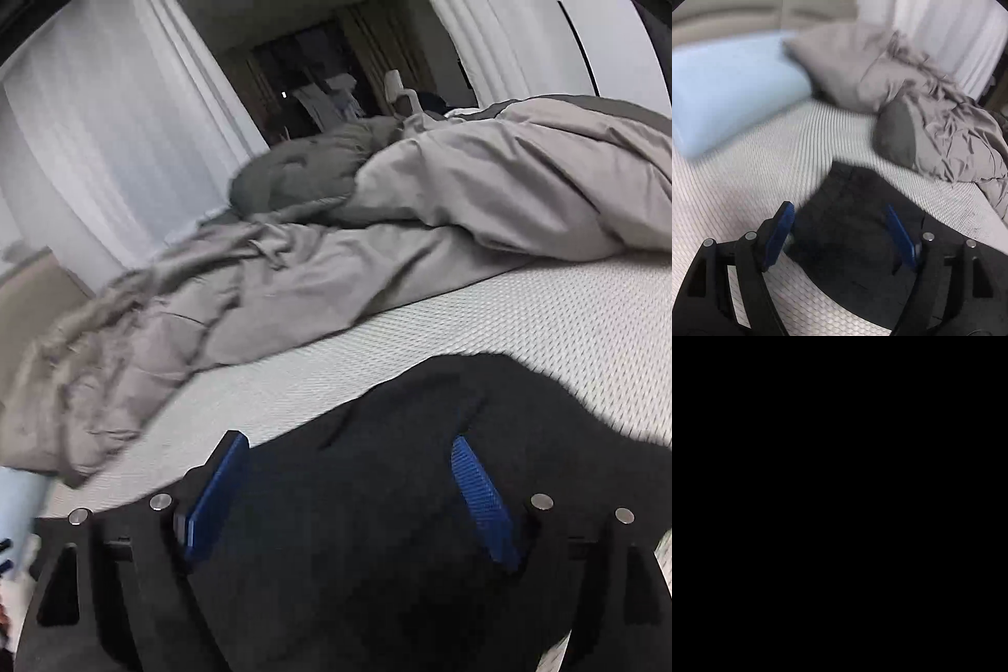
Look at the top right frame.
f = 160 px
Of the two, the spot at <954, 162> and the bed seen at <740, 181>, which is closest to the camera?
The nearer one is the bed seen at <740, 181>.
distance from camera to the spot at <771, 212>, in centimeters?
21 centimeters from the camera.
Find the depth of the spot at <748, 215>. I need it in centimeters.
Somewhere near 20 centimeters.
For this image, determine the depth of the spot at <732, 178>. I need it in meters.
I'd estimate 0.22 meters.
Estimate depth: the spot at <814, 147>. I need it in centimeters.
It's 33 centimeters away.
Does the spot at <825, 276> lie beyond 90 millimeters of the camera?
Yes.
